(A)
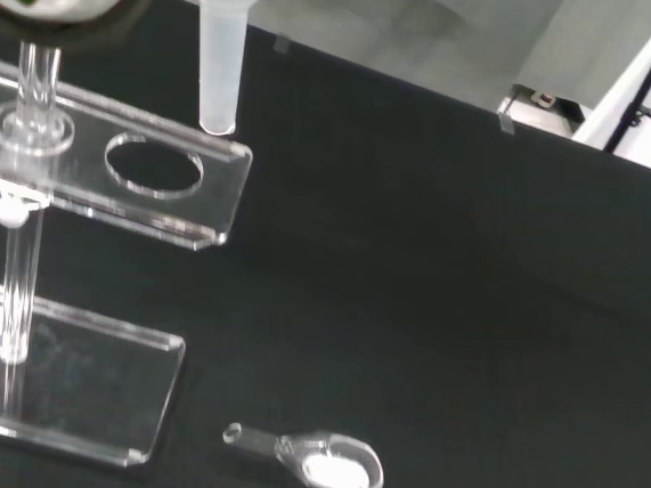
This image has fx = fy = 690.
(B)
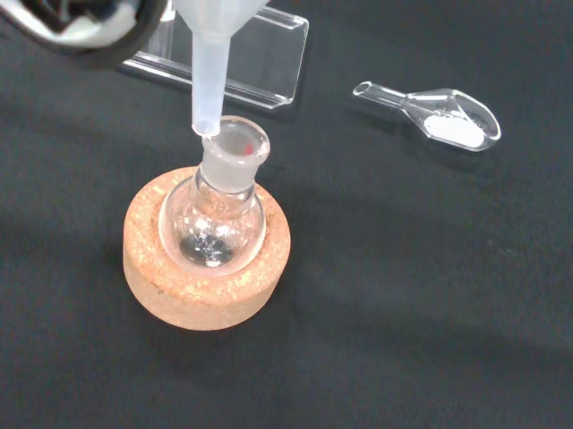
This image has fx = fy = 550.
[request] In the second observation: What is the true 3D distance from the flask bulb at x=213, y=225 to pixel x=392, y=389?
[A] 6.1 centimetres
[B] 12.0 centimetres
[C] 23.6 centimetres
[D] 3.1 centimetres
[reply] [B]
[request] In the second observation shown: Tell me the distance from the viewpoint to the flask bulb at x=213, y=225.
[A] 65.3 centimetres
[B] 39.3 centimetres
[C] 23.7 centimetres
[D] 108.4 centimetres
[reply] [C]
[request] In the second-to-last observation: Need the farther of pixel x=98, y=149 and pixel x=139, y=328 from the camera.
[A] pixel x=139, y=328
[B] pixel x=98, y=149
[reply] [A]
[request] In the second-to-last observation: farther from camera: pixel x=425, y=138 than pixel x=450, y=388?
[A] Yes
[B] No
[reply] [A]
